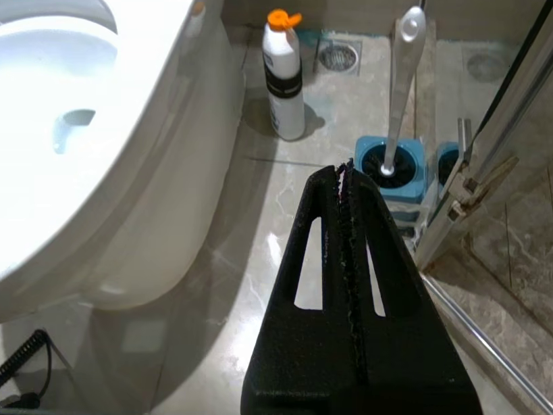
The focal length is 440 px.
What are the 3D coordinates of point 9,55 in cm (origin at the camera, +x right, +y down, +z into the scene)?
(-35.6, -20.3, 58.2)

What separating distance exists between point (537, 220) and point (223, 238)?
0.56 m

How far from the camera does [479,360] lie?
0.65m

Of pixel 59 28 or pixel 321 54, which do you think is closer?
pixel 59 28

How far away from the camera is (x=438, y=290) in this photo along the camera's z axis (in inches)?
26.29

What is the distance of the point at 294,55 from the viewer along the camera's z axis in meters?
0.69

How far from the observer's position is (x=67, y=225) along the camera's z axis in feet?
1.21

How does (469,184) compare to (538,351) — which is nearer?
(469,184)

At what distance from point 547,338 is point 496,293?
0.328 ft

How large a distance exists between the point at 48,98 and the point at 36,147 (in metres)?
0.07

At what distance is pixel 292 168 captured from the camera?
848mm

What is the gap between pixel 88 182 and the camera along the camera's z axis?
0.38 meters

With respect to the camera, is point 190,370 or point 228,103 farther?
point 228,103

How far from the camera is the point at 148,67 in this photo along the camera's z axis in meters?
0.43

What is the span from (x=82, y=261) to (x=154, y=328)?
1.060 ft

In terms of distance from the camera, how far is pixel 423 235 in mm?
629

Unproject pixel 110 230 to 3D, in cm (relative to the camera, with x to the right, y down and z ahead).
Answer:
(-18.0, 2.4, 47.3)

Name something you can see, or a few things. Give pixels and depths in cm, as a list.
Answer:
- orange cap (279, 20): 64.7 cm
